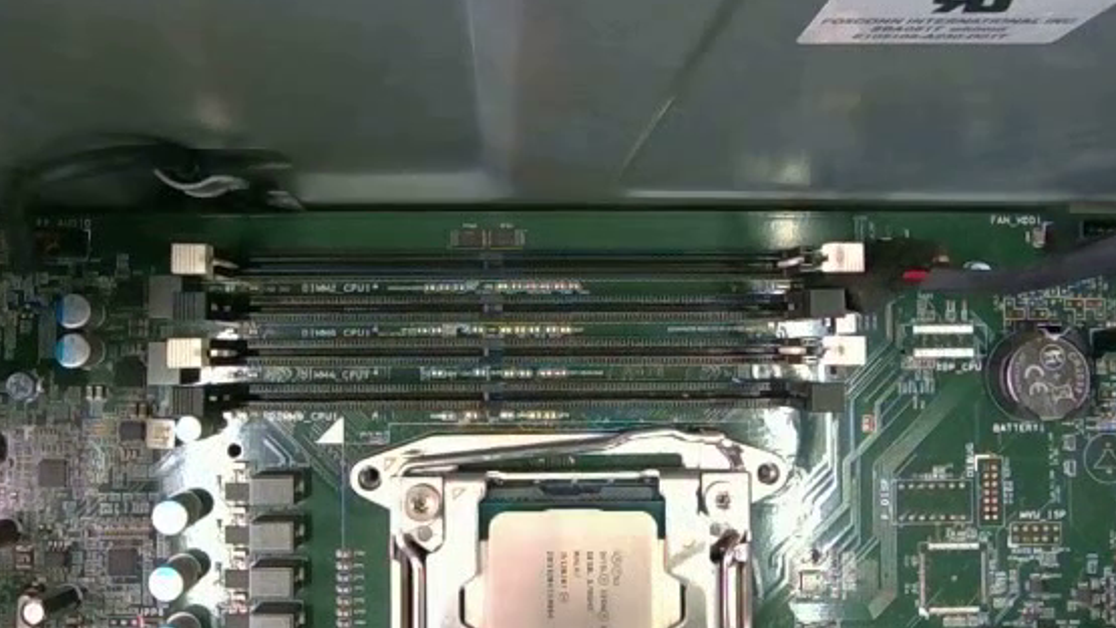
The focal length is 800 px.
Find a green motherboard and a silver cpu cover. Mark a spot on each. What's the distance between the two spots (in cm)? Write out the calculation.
Green motherboard: at (958, 622), depth ~ 18.9 cm
Silver cpu cover: at (533, 576), depth ~ 17.9 cm
Difference across the image ~ 10.3 cm
Depth difference = 18.9 - 17.9 = 1.0 cm
Distance = sqrt(difference across the image**2 + depth difference**2) = sqrt(10.3**2 + 1.0**2) = 10.3 cm
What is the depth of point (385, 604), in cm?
18.6
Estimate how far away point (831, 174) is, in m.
0.163
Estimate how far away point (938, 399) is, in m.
0.191
